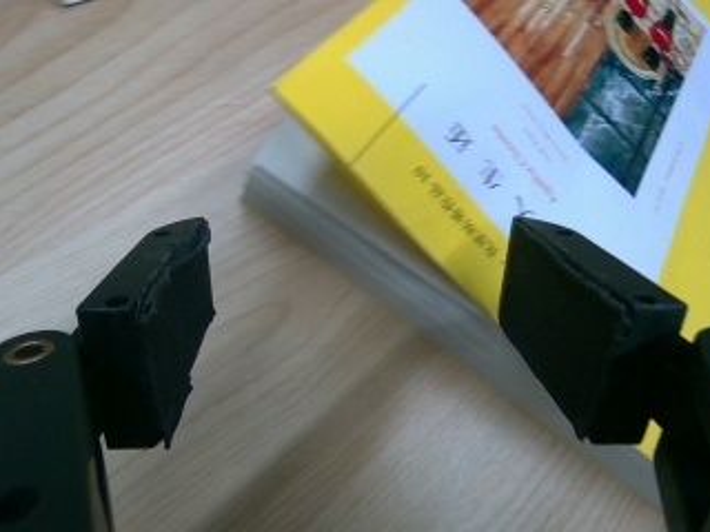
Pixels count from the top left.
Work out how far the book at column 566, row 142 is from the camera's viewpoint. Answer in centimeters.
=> Approximately 14.8 centimeters
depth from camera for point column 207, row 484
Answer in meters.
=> Approximately 0.105 meters
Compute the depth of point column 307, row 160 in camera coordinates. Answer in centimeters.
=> Approximately 12.7 centimeters
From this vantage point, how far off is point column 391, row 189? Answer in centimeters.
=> Approximately 11.6 centimeters
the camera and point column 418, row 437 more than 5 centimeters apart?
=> Yes
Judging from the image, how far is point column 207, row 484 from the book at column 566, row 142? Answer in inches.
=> Approximately 5.3 inches
